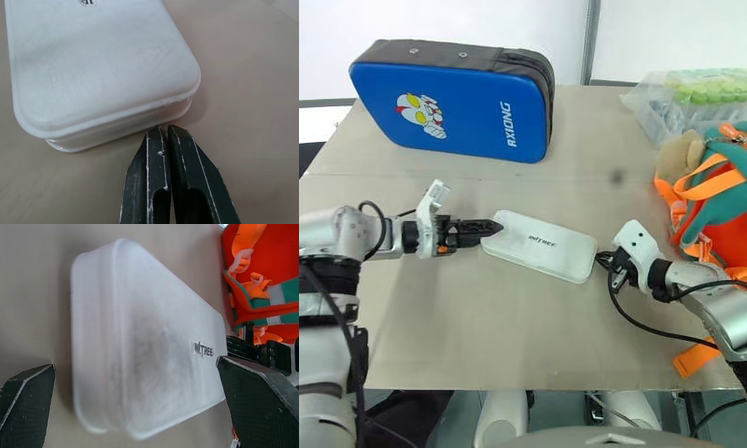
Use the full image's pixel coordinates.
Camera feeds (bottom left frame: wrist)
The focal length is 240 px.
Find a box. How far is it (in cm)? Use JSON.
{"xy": [144, 344], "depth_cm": 9.8}
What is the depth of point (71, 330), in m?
0.110
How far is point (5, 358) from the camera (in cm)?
8.7
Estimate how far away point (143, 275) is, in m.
0.105
